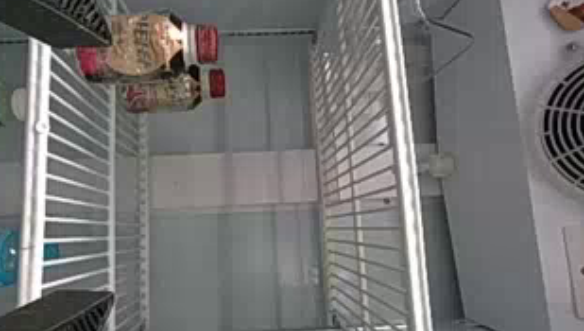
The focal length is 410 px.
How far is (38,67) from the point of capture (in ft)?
0.99

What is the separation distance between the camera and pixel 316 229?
0.66 m

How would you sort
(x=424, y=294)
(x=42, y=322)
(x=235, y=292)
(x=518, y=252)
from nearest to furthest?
(x=42, y=322), (x=424, y=294), (x=518, y=252), (x=235, y=292)

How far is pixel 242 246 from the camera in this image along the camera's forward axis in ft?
2.10

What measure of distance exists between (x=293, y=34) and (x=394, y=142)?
41.2 cm

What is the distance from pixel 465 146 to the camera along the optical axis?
0.60m

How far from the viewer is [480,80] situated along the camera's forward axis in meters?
0.56

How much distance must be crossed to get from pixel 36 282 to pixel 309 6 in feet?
1.62

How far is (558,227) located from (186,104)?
45.1cm

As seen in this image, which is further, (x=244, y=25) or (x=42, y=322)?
(x=244, y=25)

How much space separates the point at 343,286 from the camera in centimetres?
60.9

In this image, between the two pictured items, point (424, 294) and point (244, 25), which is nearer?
point (424, 294)

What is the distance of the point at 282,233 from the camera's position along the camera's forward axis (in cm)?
64.8

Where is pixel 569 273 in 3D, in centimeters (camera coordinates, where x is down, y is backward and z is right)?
(11.5, -45.9, 29.5)

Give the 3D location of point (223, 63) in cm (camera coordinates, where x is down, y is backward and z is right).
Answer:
(-17.1, -68.0, -11.5)

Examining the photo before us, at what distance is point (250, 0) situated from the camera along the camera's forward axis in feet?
1.87

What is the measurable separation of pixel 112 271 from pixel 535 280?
47.3cm

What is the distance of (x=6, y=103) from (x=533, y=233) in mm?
628

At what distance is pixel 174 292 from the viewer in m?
0.61

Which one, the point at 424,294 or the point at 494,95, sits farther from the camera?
the point at 494,95

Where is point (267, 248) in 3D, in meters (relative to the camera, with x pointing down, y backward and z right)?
(0.130, -0.643, -0.040)

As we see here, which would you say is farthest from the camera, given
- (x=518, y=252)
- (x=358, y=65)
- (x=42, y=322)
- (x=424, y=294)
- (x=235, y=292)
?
(x=235, y=292)

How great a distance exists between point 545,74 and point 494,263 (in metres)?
0.24
